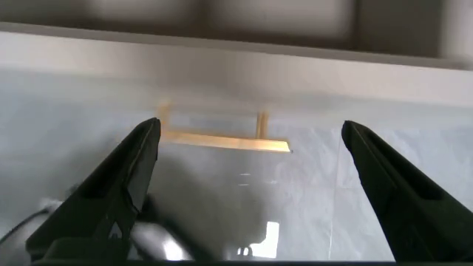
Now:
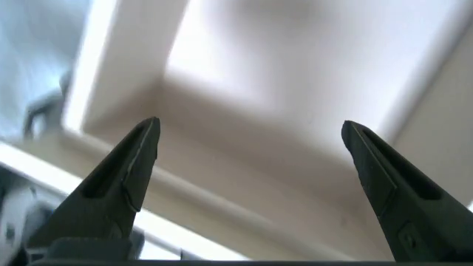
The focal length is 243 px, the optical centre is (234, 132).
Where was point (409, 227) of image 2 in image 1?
on the gripper
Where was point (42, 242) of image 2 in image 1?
on the gripper
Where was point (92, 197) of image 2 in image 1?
on the gripper
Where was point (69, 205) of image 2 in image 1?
on the gripper
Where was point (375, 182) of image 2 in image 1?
on the gripper
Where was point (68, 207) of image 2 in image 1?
on the gripper
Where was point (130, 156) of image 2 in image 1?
on the gripper
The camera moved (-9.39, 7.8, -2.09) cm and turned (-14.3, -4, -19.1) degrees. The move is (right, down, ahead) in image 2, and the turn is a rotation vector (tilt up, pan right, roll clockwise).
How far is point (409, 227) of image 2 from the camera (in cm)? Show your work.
Same point in image 1: it moves with the camera, so can't triangulate
Depth: about 8.7 cm
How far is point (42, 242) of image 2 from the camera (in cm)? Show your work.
Same point in image 1: it moves with the camera, so can't triangulate
Depth: about 6.8 cm
